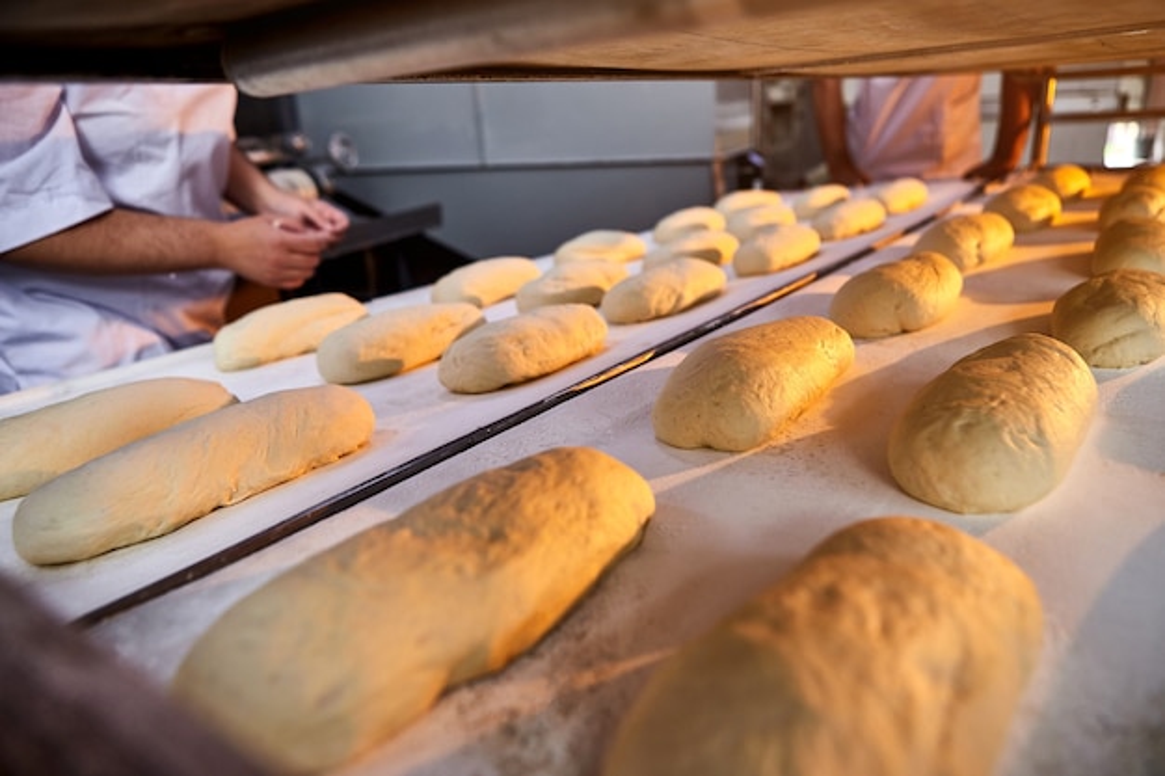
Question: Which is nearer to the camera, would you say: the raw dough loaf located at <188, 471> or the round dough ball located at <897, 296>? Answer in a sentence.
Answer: Comparing the raw dough loaf located at <188, 471> with the round dough ball located at <897, 296>, the nearer to the camera is the raw dough loaf.

